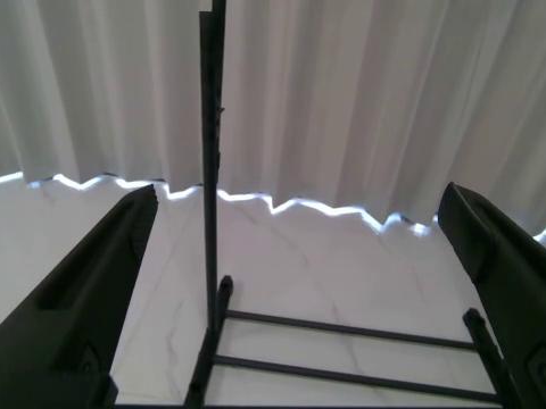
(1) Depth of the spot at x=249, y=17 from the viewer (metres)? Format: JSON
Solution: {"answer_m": 1.17}
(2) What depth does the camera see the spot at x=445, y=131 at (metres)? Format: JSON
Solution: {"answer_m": 1.27}
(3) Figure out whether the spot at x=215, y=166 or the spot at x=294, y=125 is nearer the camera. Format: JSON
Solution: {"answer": "spot at x=215, y=166"}
